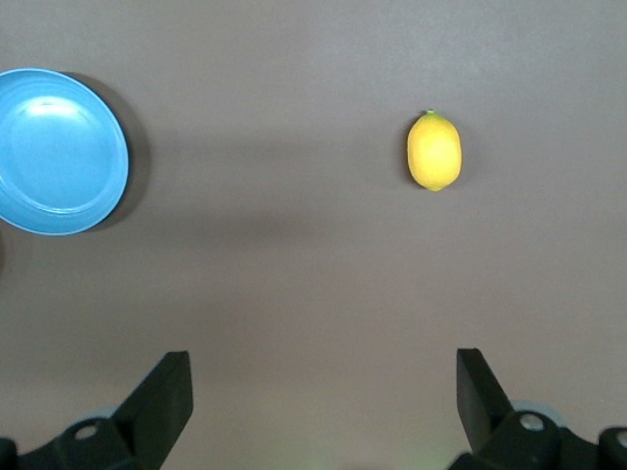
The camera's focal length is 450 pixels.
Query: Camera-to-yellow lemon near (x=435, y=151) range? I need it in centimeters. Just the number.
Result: 49.9
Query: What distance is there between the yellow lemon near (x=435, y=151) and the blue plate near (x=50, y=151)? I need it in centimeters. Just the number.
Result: 45.7
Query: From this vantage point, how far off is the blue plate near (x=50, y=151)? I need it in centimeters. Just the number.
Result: 53.9
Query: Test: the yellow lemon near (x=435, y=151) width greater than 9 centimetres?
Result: No.
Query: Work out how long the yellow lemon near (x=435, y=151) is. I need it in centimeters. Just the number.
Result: 9.3
